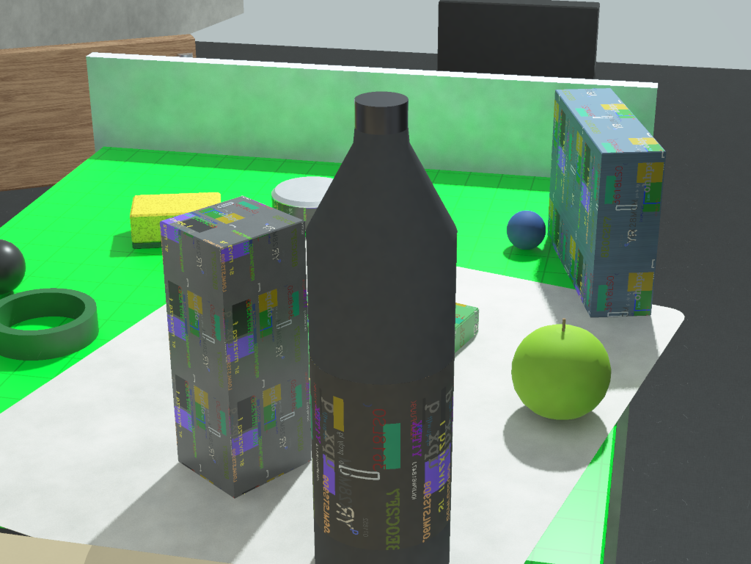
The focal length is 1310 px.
Next, the distance between the spot at pixel (692, 274) and the box located at (238, 341). I need it in cm. Leave out the unit. 276.0
Quick one: the ball located at (526, 230) or the spot at pixel (282, 459), which is farther out from the camera? ball located at (526, 230)
The spot at pixel (160, 7) — depth in cm? Leave out the unit. 566.5
the camera and the spot at pixel (741, 103) more than 600cm apart? (Y/N) N
What's the depth of the bottle located at (381, 350) in this frame in cm? Leave out the unit. 74.2
How far into the scene is the box located at (238, 341), counting from the camera in cm? Leave out the unit. 87.7
How much distance separates the camera from the spot at pixel (181, 121) in cm? Leave out the unit. 159.3
